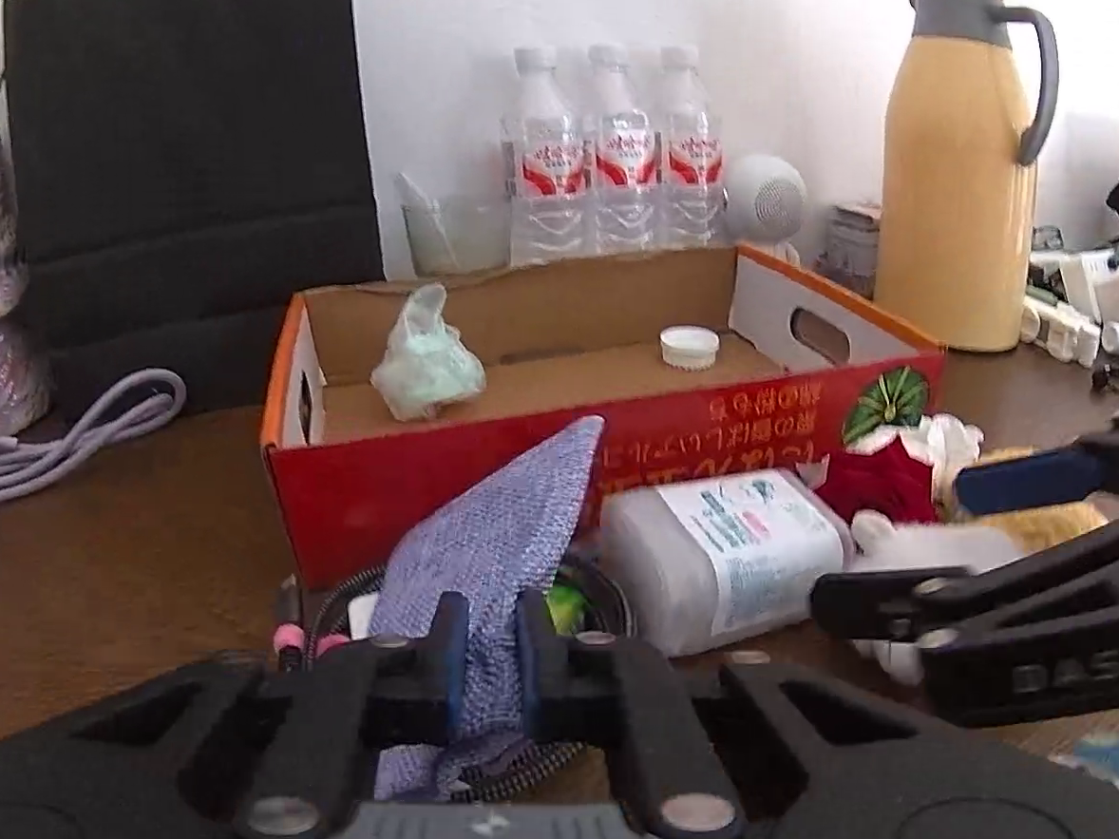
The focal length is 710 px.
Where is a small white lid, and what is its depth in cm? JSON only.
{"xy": [688, 348], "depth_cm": 46.8}
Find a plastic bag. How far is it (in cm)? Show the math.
Pixel: (429, 369)
Opposite edges: (399, 317), (442, 405)
Span in the image = sqrt((442 - 399)^2 + (405 - 317)^2) = 98 px
True span ≈ 5.9 cm
Distance = focal length * true span / span in the image = 710 * 5.9 / 98 = 42.7 cm
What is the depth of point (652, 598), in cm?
23.5
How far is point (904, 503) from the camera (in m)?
0.24
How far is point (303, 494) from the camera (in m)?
0.27
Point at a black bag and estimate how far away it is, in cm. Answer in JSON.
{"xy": [187, 116], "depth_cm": 39.7}
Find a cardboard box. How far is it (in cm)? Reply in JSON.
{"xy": [567, 339], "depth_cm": 50.2}
